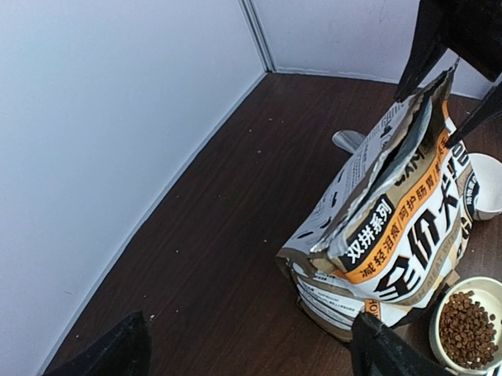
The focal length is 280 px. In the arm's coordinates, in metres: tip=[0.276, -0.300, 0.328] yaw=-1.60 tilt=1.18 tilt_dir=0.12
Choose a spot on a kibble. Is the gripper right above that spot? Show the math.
Kibble: at (466, 332)
Going straight down, the gripper lands at: (324, 370)
Error right in the picture ≈ 0.193 m
Error up in the picture ≈ 0.004 m
Picture right, in the arm's axes = (cos(yaw), sin(yaw)) = (cos(-1.60), sin(-1.60)) = (-0.029, -1.000)
Picture up, in the arm's axes = (-sin(yaw), cos(yaw)) = (1.000, -0.029)
Move = error right × picture right + error up × picture up = 0.193 × (-0.029, -1.000) + 0.004 × (1.000, -0.029) = (-0.002, -0.193) m
Goal = tip + move = (0.276, -0.300) + (-0.002, -0.193) = (0.274, -0.493) m
Distance to move = √((-0.002)² + (-0.193)²) = 0.193 m
Lined up (within 0.02 m)? 0.193 ≥ 0.02, so no
